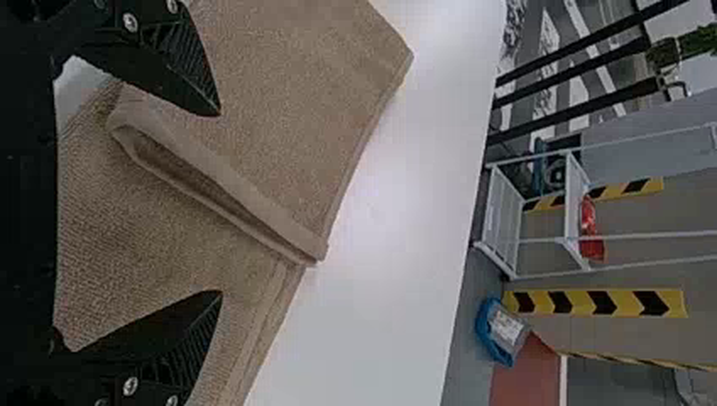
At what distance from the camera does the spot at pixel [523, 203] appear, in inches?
91.9 inches.
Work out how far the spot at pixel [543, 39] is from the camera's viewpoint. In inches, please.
137.4 inches.
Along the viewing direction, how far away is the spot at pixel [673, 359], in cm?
196.5 centimetres.
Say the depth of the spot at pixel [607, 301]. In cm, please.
174.1 centimetres.
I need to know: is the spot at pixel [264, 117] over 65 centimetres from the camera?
No.
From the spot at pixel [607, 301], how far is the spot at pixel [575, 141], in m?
1.104 metres.
